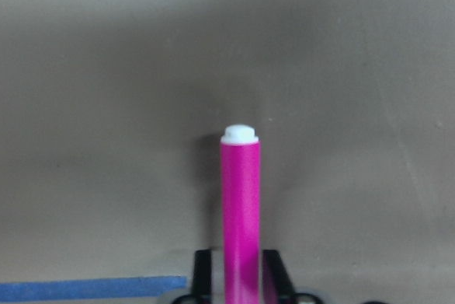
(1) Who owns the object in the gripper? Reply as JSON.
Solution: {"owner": null, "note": "can't tell from the photo"}
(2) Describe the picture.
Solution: A bright pink marker-like object with a white end sits between dark gripper fingers over a plain grey surface, with a blue strip at the lower left.
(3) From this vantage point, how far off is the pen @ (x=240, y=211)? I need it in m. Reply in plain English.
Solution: It's 0.143 meters away.
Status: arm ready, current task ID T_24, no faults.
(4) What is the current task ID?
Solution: The current task ID is T_24.
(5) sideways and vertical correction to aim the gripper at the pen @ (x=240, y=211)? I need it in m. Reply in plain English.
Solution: Translate 0.000 meters right and 0.032 meters up.
